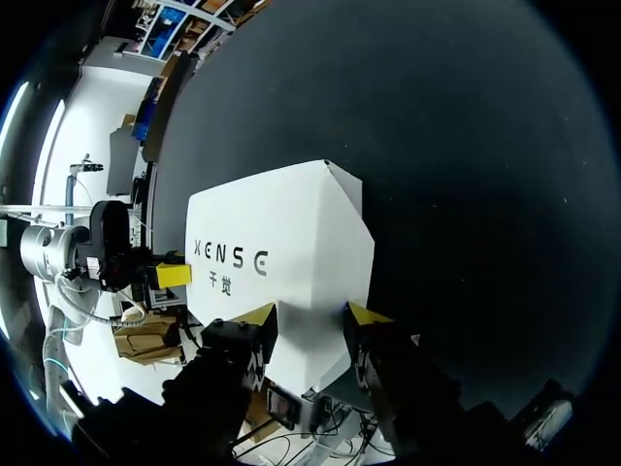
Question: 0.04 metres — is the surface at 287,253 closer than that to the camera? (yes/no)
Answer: no

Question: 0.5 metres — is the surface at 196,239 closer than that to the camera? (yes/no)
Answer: yes

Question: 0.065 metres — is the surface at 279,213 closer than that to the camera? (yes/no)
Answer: no

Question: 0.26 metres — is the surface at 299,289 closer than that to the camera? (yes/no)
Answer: yes

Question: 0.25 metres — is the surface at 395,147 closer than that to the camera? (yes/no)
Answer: yes

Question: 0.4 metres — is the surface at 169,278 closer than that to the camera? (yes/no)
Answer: yes

